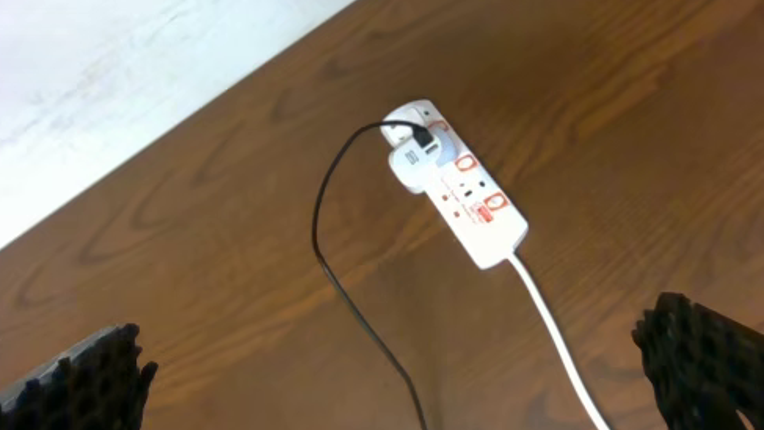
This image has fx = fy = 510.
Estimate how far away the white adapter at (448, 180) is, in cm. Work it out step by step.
True span ≈ 20.7 cm
Edge pixels: (390, 113), (512, 254)
Span in the image = sqrt((512 - 390)^2 + (254 - 113)^2) = 186 px
Distance from the camera = focal length * true span / span in the image = 510 * 20.7 / 186 = 56.8 cm
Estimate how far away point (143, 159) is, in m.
0.736
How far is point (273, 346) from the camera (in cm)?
56.0
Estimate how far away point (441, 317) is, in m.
0.514
